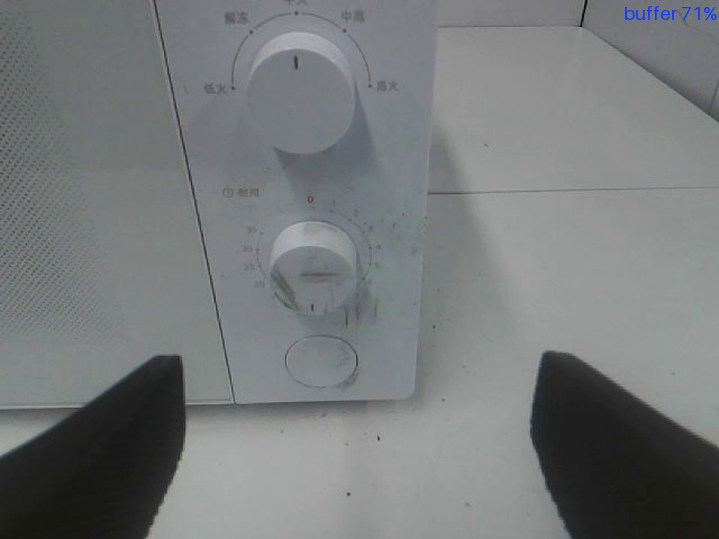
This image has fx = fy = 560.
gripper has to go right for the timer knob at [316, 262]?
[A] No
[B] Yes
A
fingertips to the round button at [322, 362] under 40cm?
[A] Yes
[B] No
A
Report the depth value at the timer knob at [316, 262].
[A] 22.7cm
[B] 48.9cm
A
